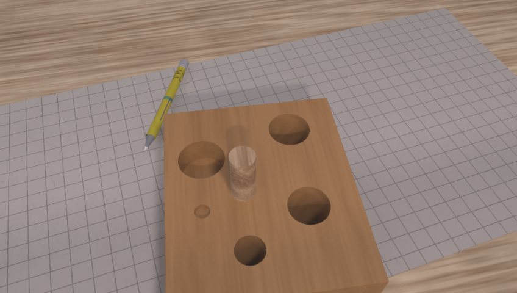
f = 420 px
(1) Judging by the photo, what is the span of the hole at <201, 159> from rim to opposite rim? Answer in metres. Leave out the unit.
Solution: 0.035
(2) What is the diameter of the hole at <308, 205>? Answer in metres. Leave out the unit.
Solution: 0.030
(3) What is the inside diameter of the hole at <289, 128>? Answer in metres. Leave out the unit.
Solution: 0.032
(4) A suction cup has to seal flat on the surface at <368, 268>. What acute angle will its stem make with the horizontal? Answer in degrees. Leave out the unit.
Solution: 90
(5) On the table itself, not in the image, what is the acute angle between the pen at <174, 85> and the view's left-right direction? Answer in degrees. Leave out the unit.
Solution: 79
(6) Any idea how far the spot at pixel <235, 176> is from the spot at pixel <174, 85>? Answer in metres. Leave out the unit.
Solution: 0.205
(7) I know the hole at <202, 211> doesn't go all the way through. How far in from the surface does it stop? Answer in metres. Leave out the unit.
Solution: 0.004
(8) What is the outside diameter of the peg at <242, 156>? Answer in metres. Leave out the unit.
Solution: 0.017
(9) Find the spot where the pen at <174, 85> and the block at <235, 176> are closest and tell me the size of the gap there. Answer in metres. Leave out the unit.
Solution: 0.030
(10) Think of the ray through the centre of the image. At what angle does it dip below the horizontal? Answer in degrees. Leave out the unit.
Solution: 52
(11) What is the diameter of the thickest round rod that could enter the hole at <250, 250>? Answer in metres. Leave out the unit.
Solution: 0.021
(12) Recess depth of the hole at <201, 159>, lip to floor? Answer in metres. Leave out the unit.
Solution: 0.022
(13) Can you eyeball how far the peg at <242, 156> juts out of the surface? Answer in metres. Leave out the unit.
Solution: 0.041
